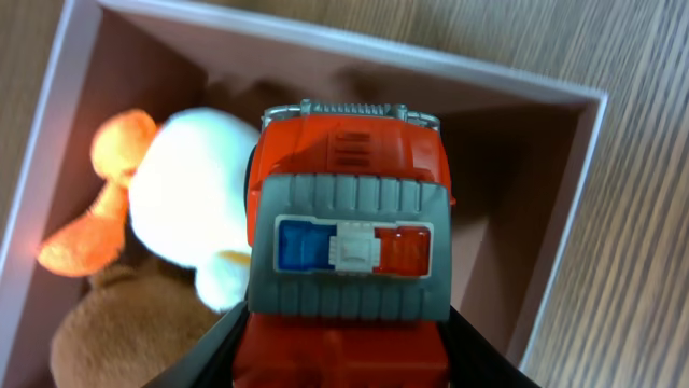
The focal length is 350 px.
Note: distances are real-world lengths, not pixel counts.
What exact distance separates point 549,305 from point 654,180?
82 millimetres

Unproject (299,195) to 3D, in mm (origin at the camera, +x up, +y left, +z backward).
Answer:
(0, 9, -69)

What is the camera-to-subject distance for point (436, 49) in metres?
0.196

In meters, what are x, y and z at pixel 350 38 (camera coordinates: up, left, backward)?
(0.050, -0.002, -0.112)

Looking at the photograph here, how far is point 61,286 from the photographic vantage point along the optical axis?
0.541 feet

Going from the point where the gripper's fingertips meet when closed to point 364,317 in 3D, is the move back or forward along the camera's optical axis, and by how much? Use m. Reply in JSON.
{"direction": "back", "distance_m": 0.026}

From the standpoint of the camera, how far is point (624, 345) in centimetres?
17.6

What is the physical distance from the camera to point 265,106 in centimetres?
21.5

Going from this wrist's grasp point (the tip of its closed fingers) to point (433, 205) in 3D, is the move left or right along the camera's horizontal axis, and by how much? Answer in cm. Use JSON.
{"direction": "right", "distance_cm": 1.8}

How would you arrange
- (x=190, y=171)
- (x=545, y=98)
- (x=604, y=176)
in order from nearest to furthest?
1. (x=545, y=98)
2. (x=190, y=171)
3. (x=604, y=176)

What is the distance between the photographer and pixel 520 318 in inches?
4.26

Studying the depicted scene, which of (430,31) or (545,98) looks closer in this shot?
(545,98)

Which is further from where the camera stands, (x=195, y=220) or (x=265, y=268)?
(x=195, y=220)

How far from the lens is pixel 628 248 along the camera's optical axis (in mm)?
176

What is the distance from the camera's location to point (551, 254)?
10.4 cm

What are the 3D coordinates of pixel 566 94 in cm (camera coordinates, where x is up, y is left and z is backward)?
(2.9, -6.4, -9.9)

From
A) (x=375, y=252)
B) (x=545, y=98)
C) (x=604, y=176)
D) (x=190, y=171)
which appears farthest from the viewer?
(x=604, y=176)

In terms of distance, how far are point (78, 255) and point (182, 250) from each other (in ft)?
0.156

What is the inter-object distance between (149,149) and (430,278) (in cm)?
14.2

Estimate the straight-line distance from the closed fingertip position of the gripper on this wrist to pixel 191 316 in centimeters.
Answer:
8.6

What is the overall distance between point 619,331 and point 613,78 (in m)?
0.130

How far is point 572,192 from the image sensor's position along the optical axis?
102mm

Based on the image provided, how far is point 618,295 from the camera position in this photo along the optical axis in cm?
17.7

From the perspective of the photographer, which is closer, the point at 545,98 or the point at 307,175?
the point at 307,175

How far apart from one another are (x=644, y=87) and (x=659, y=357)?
13.5 centimetres

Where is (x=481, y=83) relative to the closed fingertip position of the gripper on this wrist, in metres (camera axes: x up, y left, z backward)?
(0.068, -0.044, -0.013)
